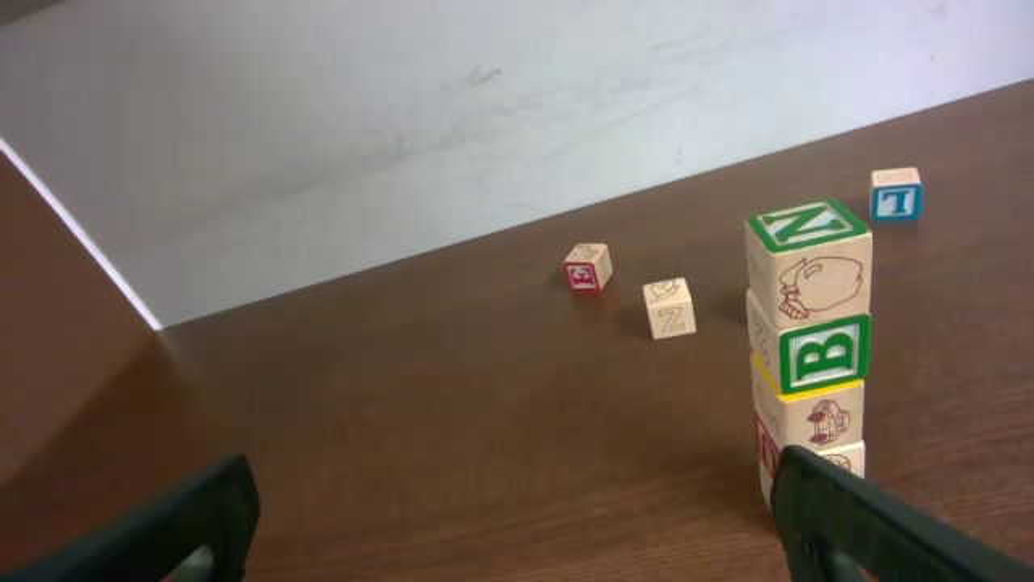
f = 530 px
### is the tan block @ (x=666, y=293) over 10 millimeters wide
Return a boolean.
True

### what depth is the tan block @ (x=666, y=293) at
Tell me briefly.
Relative to the camera, the tan block @ (x=666, y=293) sits at a depth of 371 millimeters.

